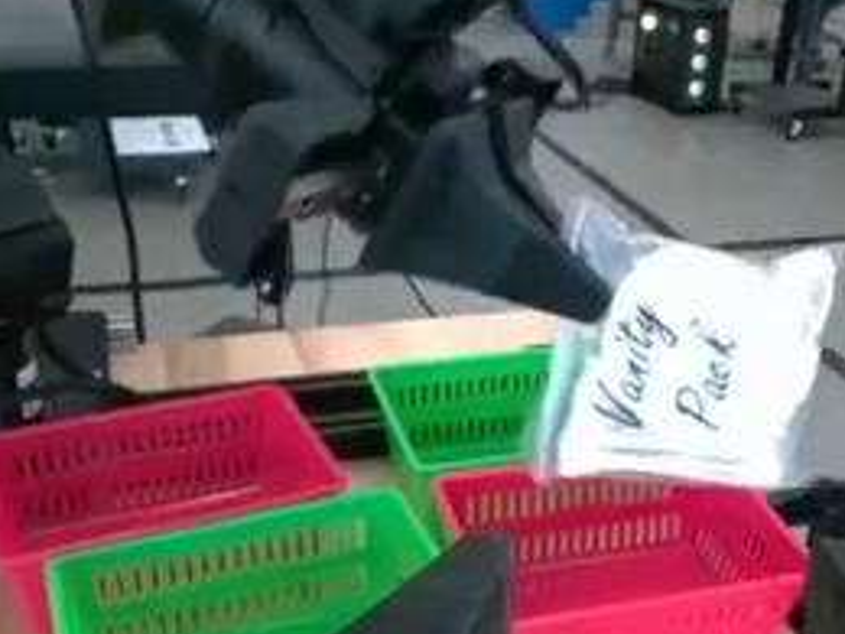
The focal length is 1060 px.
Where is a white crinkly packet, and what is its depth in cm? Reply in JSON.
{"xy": [697, 362], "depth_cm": 34.2}
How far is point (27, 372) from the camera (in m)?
0.552
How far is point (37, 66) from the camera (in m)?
0.881
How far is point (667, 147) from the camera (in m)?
4.707
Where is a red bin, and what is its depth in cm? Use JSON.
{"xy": [625, 567], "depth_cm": 54.3}
